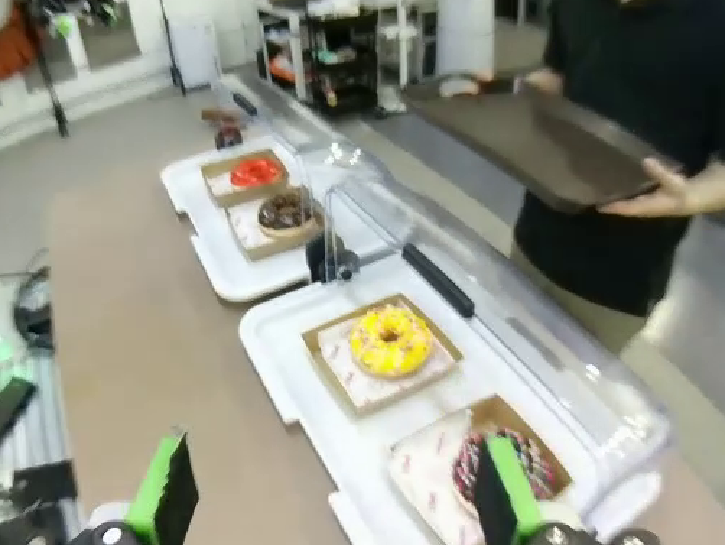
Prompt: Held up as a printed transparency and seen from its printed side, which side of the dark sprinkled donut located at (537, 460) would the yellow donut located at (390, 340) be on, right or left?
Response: Left.

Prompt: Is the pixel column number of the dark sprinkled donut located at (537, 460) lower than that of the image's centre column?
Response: No.

